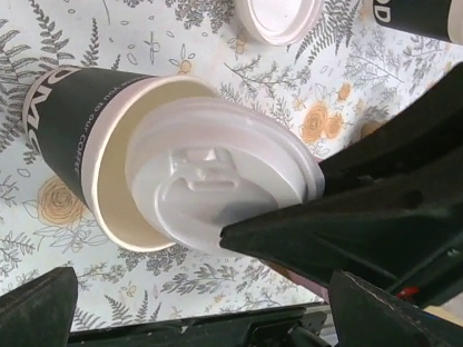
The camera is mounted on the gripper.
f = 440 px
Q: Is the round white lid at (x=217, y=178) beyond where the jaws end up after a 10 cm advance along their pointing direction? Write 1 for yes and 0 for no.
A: 0
